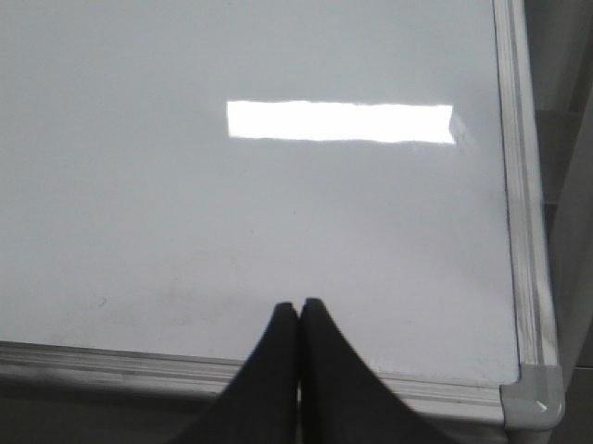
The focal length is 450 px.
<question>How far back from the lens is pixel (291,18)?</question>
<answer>306 mm</answer>
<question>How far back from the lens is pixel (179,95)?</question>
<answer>287 mm</answer>
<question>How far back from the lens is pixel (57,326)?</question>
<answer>247 mm</answer>
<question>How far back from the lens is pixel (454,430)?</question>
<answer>231 mm</answer>
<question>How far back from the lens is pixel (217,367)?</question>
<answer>238 mm</answer>
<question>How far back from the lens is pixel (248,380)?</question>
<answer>79 mm</answer>
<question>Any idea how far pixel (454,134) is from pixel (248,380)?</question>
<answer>236 mm</answer>
